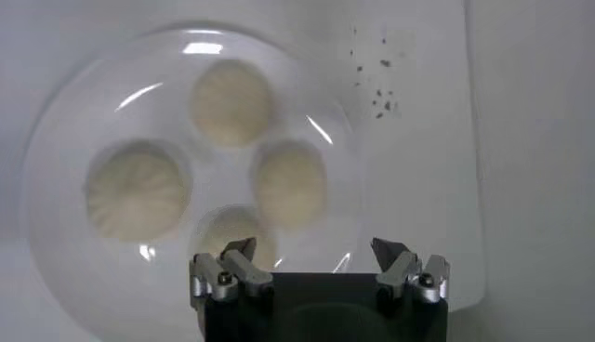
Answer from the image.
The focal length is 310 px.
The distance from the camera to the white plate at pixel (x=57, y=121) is 25.6 centimeters.
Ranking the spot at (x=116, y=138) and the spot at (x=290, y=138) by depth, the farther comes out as the spot at (x=290, y=138).
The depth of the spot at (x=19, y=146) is 26.2 centimeters.
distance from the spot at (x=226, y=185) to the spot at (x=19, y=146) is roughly 18.0 centimeters
